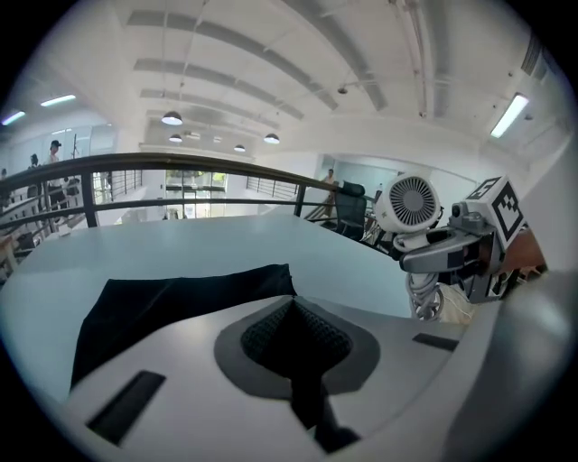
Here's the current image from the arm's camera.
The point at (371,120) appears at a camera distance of 306.7cm.
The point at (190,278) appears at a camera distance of 21.4cm.
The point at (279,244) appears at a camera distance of 47.2cm.
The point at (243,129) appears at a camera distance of 560.5cm.
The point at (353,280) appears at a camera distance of 34.2cm.
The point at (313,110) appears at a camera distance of 396.8cm.
